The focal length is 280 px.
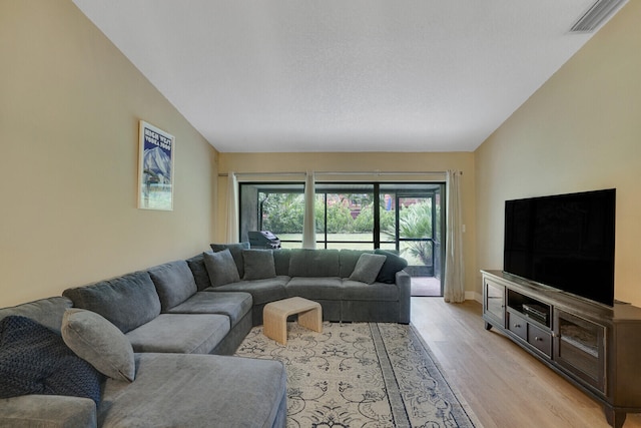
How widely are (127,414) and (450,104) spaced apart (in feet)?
12.4

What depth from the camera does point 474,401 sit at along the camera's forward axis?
200 centimetres

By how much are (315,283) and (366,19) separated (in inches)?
112

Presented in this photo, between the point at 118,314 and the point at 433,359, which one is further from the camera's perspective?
the point at 433,359

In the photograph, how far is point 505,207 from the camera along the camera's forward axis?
10.8 feet

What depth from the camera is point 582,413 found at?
1888 mm

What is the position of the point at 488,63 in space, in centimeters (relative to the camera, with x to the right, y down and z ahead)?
(155, -139, 263)

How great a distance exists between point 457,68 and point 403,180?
7.01ft

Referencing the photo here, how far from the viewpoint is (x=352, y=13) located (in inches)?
84.5

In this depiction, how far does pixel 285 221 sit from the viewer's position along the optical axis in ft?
16.0

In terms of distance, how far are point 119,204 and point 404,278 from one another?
3119 millimetres

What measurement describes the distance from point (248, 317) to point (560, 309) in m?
2.87

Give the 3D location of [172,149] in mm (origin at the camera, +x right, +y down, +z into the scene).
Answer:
(-1753, -761, 3375)

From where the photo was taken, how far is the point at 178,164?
3574 mm

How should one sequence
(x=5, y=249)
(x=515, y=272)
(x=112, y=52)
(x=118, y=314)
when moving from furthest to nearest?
(x=515, y=272) > (x=112, y=52) > (x=118, y=314) > (x=5, y=249)

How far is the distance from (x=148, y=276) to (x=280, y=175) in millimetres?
2600

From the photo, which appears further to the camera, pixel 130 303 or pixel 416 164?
pixel 416 164

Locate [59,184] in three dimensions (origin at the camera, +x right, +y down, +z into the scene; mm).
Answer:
(-1829, -204, 1993)

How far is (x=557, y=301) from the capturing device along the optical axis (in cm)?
225

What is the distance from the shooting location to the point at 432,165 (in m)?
4.61

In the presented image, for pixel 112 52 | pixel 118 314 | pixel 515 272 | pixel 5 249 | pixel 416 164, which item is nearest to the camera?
pixel 5 249

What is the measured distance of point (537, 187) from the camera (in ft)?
10.2

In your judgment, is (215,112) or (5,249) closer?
(5,249)
